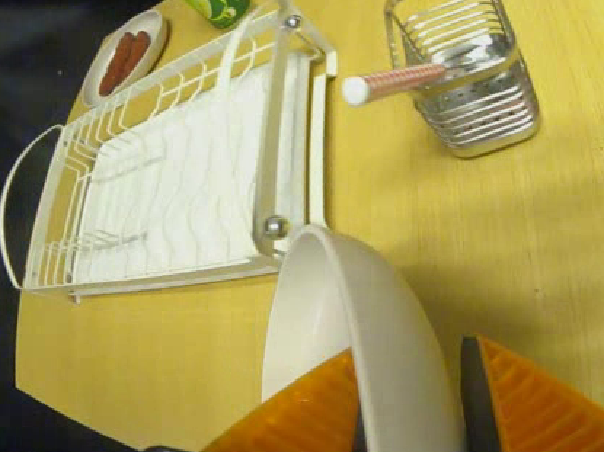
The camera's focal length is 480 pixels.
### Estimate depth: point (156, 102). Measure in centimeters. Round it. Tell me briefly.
Maybe 60 centimeters.

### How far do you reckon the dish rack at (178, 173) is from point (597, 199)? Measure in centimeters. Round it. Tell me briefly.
Somewhere around 41 centimeters.

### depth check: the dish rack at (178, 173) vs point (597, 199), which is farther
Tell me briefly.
Probably the dish rack at (178, 173).

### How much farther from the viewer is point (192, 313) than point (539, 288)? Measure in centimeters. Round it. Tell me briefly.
About 18 centimeters.

